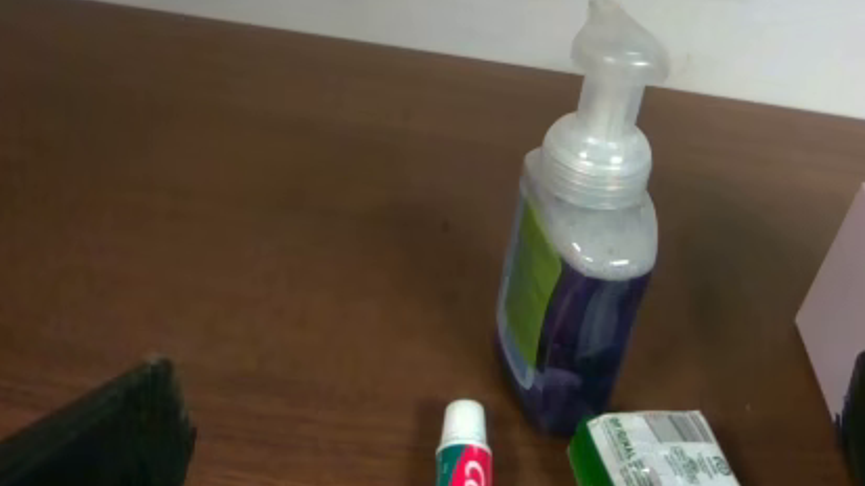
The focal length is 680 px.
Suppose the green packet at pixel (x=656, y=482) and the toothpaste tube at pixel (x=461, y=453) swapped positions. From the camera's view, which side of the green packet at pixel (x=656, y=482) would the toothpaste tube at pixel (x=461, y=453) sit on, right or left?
Right.
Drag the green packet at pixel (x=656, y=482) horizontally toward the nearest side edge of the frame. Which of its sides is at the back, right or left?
Left.
